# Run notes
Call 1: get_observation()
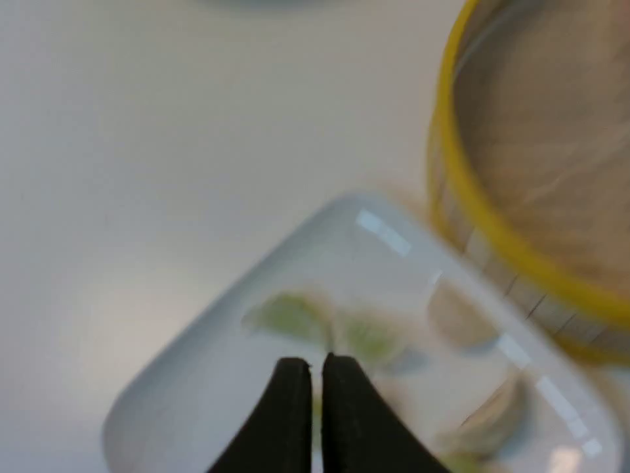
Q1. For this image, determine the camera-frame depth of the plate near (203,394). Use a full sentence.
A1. Measured from the camera, the plate near (203,394) is 0.388 meters away.

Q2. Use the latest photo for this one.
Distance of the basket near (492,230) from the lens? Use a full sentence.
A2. Seen from the camera, the basket near (492,230) lies at a depth of 0.339 meters.

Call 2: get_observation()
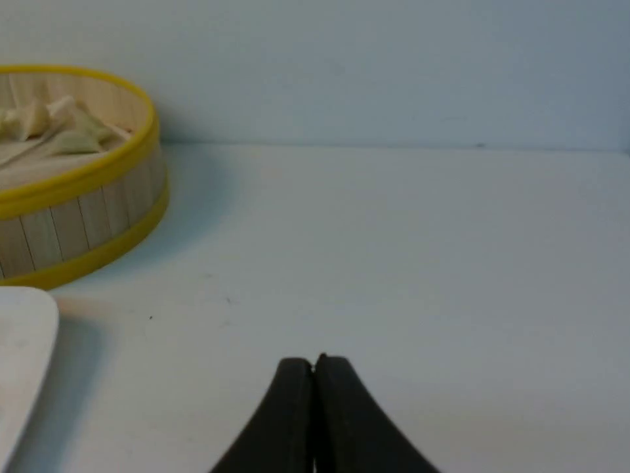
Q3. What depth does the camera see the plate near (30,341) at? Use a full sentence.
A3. The depth at the plate near (30,341) is 0.320 meters.

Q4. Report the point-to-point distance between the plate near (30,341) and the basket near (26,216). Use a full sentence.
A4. In the real scene, the plate near (30,341) and the basket near (26,216) are separated by 0.076 meters, point to point.

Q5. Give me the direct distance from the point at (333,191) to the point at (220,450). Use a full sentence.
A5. The vector from the point at (333,191) to the point at (220,450) has a length of 0.256 meters.

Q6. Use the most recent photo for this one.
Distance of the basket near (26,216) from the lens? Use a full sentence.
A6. The basket near (26,216) appears at a camera distance of 0.347 meters.

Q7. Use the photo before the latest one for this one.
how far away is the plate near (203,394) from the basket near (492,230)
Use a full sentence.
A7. In the real scene, the basket near (492,230) and the plate near (203,394) are separated by 0.209 meters, point to point.

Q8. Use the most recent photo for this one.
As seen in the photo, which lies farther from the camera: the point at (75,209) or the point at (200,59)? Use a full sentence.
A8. Of the point at (75,209) and the point at (200,59), the more distant from the viewpoint is the point at (200,59).

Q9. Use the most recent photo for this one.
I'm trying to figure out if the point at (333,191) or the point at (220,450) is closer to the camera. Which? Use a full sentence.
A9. Weighing the point at (333,191) against the point at (220,450) for camera distance, the nearer is the point at (220,450).

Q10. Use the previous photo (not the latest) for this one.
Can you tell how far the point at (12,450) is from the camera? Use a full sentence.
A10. The distance from the camera to the point at (12,450) comes out to 0.392 meters.

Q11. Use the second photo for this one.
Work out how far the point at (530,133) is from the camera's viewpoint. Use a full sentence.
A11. The distance between the lens and the point at (530,133) is 0.561 meters.

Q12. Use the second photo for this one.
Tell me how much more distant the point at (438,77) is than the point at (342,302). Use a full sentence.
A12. The distance from the camera to the point at (438,77) minus the distance to the point at (342,302) comes out to 0.165 meters.

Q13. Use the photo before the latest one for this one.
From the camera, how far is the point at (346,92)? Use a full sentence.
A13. The camera is separated from the point at (346,92) by 0.476 meters.

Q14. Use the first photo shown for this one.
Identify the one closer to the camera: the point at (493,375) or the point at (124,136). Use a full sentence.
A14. When the point at (493,375) and the point at (124,136) are compared by distance to the camera, the closer is the point at (493,375).

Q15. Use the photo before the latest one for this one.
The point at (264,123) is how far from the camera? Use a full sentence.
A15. The point at (264,123) lies at roughly 0.478 meters from the camera.

